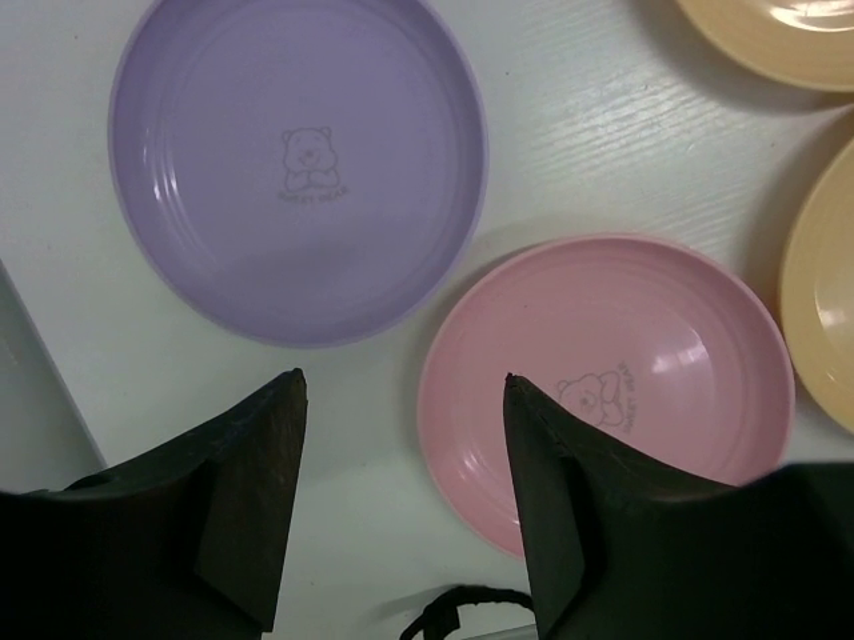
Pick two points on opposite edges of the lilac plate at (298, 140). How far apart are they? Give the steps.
Real span ~ 19.9 cm
Edges: (114, 173), (485, 173)
Apparent span = 485 - 114 = 371 px
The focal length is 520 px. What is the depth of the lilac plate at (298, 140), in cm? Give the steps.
Depth = focal length * real span / apparent span = 520 * 19.9 / 371 = 27.9 cm
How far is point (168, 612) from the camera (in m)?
0.072
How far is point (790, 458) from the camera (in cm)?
30.2
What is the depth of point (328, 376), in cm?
31.9
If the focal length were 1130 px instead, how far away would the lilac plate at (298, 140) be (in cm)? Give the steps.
Depth = focal length * real span / apparent span = 1130 * 19.9 / 371 = 60.6 cm
